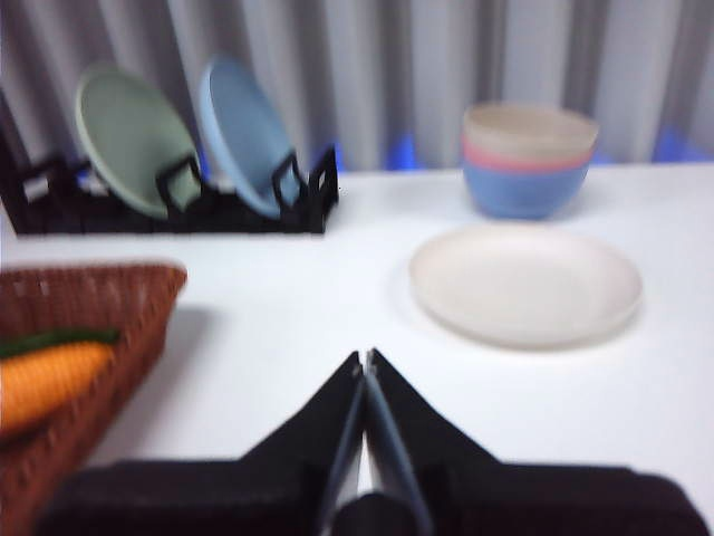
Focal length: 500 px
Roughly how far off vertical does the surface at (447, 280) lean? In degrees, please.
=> 80°
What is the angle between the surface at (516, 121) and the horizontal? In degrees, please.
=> 66°
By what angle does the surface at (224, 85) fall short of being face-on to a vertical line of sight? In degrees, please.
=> 86°
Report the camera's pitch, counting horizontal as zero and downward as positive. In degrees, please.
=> 29°
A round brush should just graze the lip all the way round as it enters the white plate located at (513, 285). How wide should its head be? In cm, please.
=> 18cm
